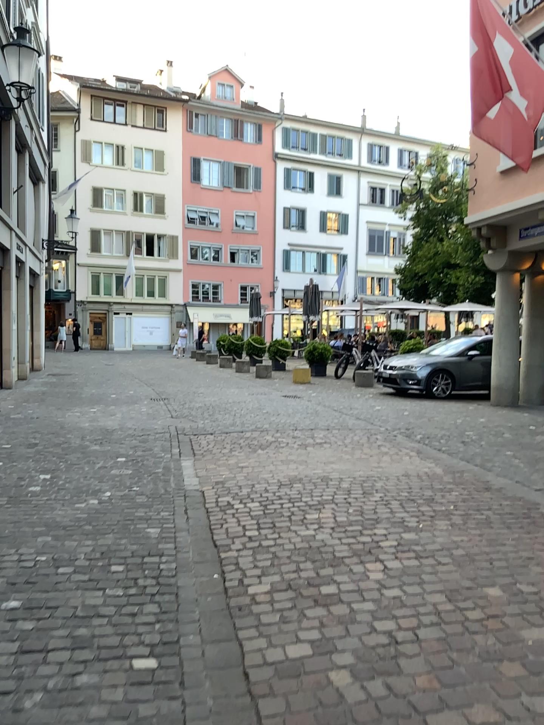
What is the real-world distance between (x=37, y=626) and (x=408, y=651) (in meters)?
1.63

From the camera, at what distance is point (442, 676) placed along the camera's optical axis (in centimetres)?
228

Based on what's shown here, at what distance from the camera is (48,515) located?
4.25m

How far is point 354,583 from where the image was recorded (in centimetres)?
314

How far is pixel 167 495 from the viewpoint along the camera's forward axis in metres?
4.83

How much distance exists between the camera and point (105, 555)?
3572mm

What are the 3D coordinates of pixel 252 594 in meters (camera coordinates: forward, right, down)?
(3.05, -0.09, 1.22)

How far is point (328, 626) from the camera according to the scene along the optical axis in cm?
270

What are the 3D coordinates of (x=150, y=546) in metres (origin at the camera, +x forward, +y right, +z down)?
(3.73, -0.75, 1.19)

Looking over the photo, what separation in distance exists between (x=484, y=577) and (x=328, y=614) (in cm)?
95

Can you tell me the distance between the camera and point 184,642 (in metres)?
2.59

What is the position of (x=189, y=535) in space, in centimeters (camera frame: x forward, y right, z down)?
(395, -53, 119)

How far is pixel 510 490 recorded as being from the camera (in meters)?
4.94

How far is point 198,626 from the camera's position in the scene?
2742mm
